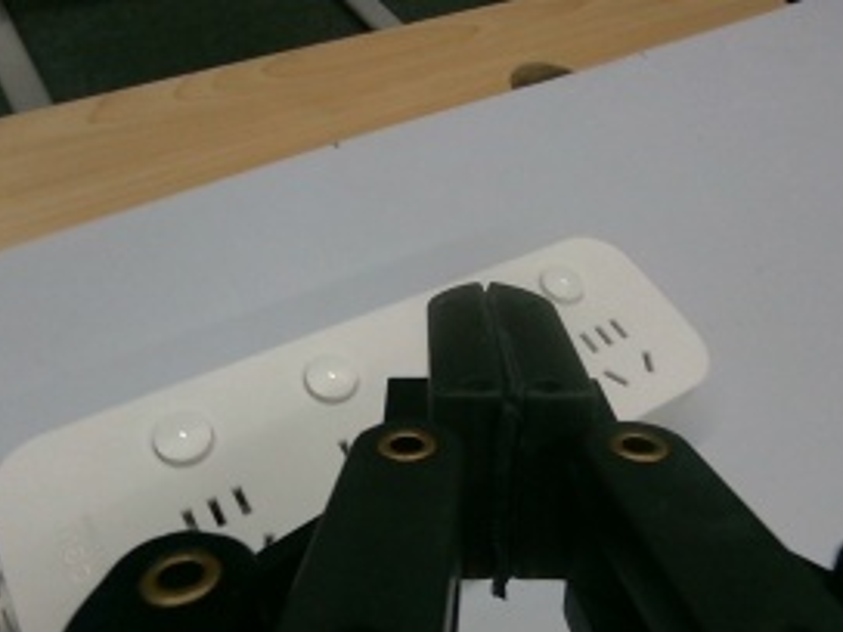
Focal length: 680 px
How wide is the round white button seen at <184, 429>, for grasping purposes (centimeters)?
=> About 1.4 centimeters
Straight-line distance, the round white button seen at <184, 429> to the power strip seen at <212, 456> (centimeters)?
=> About 1.0 centimeters
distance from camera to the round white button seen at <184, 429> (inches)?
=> About 6.8 inches
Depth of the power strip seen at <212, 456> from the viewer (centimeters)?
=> About 17.1 centimeters
